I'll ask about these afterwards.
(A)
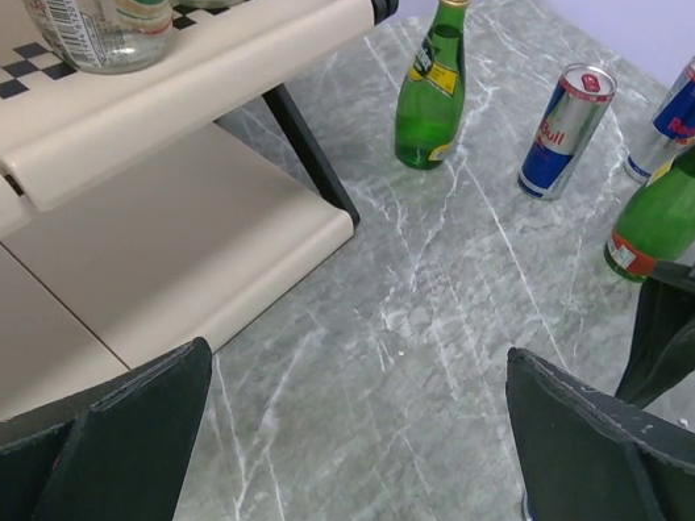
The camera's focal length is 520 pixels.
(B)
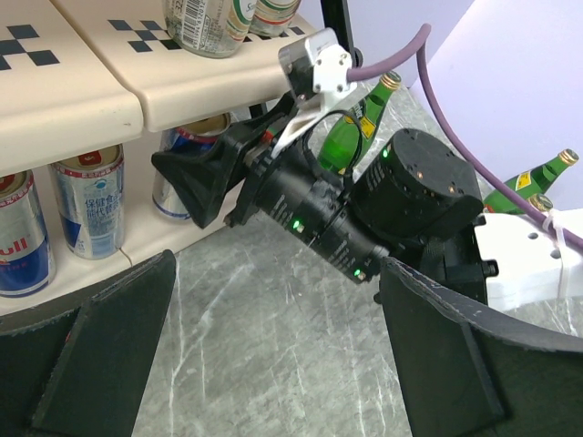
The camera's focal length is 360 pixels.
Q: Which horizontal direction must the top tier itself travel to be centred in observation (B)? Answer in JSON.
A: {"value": "right"}
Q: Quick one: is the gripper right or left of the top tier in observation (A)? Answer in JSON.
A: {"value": "right"}
